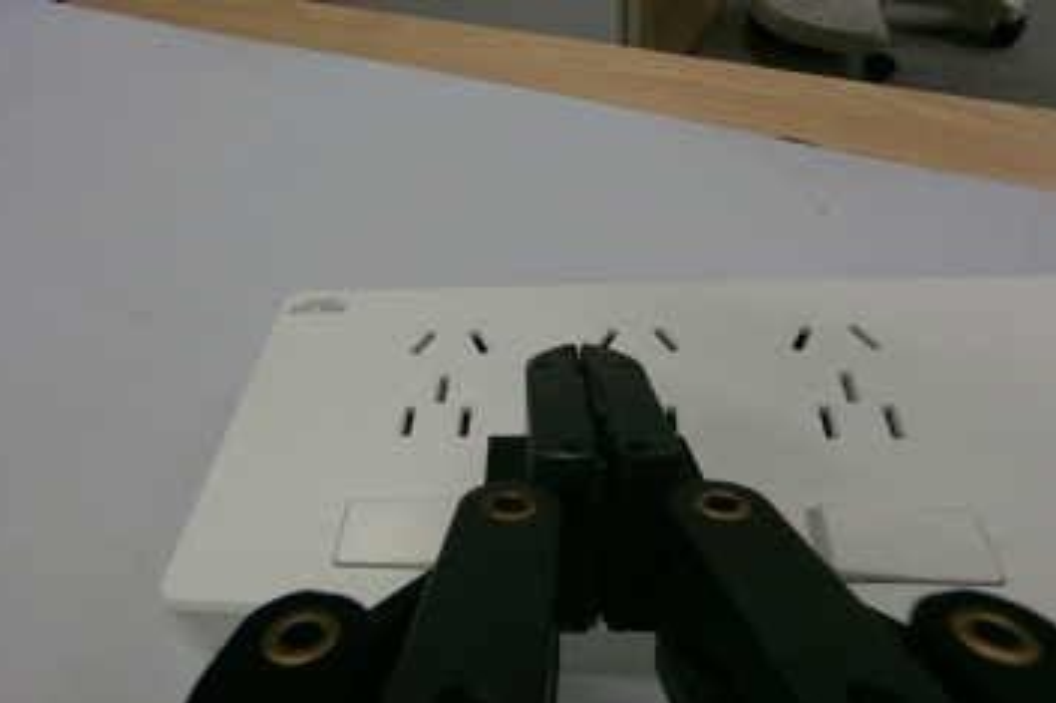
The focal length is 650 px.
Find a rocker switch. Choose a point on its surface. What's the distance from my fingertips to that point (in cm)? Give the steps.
Where the fingertips would meet: at (573, 408), depth ≈ 11.2 cm
Rocker switch: at (390, 530), depth ≈ 12.5 cm
Forward = object depth − fingertip depth = 12.5 − 11.2 = 1.3 cm
Right of the fingertips ≈ -3.4 cm
Down from the fingertips ≈ 2.4 cm
Straight-line distance = √(forward² + right² + down²) = √(1.3² + (-3.4)² + 2.4²) = 4.4 cm
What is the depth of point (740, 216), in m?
0.216
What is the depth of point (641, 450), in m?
0.078
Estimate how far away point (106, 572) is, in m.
0.152
